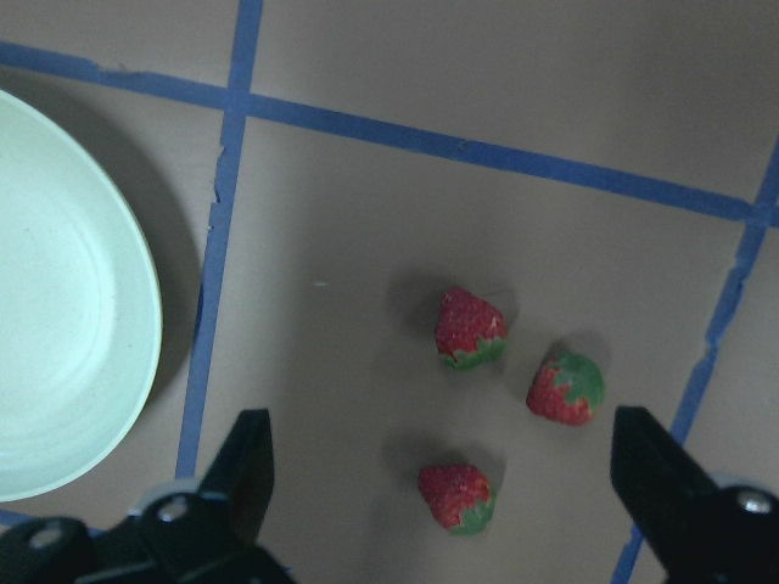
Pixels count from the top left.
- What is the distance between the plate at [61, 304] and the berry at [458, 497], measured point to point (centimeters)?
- Around 20.6 cm
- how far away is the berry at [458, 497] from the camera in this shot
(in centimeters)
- Around 26.2 cm
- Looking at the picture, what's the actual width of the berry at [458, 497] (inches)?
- Around 1.3 in
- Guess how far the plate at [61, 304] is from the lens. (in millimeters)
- Around 266 mm
